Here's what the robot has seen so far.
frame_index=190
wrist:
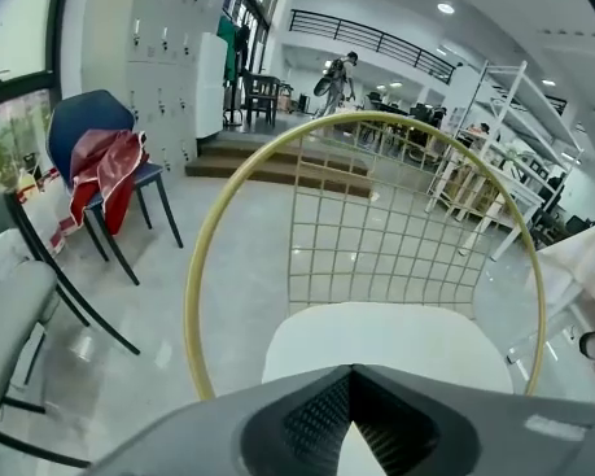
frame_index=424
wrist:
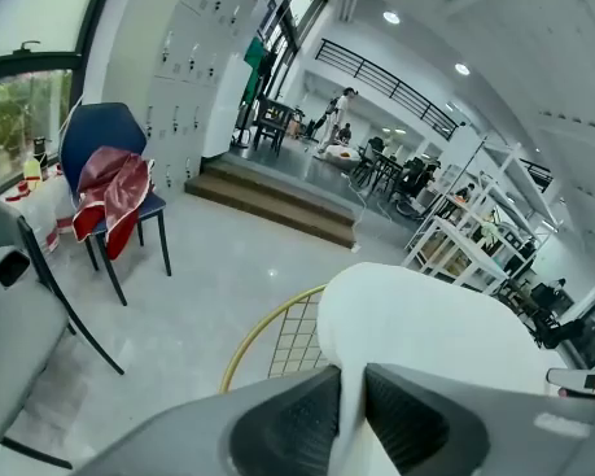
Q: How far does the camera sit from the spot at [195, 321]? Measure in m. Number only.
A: 0.906
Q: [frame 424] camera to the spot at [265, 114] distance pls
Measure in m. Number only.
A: 2.857
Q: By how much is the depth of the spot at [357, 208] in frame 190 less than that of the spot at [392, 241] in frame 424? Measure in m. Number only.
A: 0.942
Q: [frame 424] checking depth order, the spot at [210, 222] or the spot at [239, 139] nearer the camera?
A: spot at [210, 222]
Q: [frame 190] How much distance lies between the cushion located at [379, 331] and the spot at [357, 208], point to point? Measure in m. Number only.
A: 1.478
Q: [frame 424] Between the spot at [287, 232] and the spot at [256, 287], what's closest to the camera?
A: spot at [256, 287]
